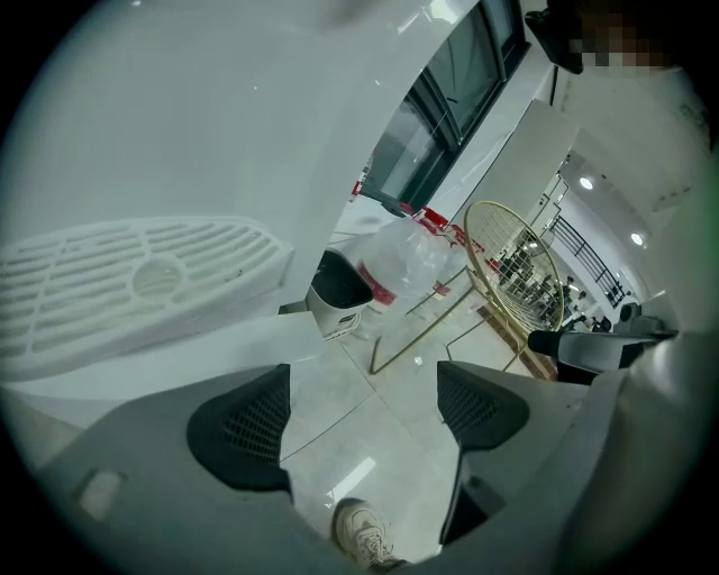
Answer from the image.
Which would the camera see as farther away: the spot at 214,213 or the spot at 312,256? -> The spot at 312,256.
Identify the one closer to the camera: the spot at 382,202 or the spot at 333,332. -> The spot at 333,332.
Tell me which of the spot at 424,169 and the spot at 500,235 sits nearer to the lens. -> The spot at 500,235.
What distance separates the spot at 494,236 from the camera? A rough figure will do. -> Roughly 101 cm.
